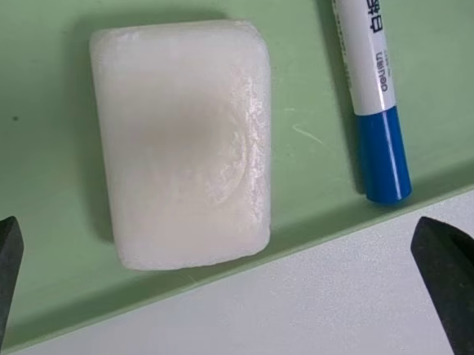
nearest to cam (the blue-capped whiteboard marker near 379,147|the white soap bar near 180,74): The white soap bar
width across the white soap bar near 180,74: 5.9 centimetres
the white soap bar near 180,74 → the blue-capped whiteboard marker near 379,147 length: 8.6 centimetres
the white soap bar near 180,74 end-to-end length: 8.4 centimetres
